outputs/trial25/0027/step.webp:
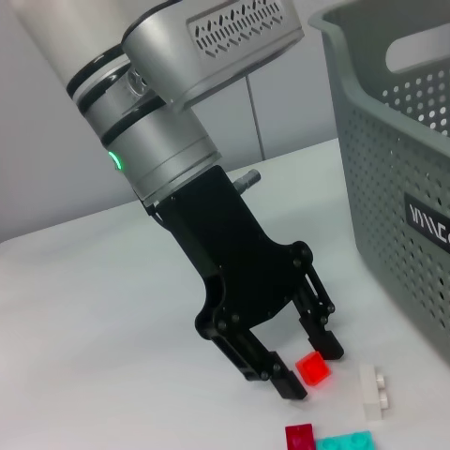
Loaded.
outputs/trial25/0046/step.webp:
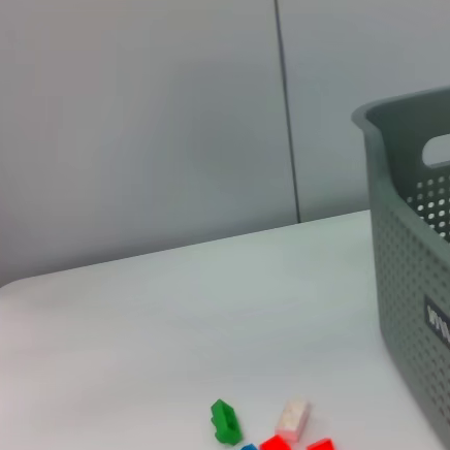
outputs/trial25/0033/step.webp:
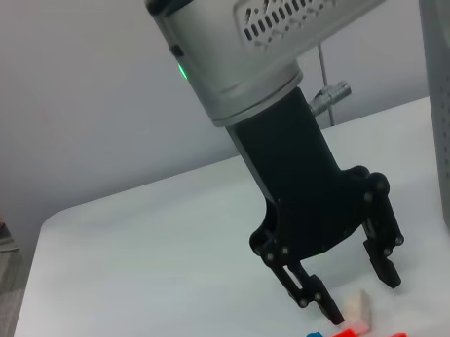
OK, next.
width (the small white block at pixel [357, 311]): 0.7 inches
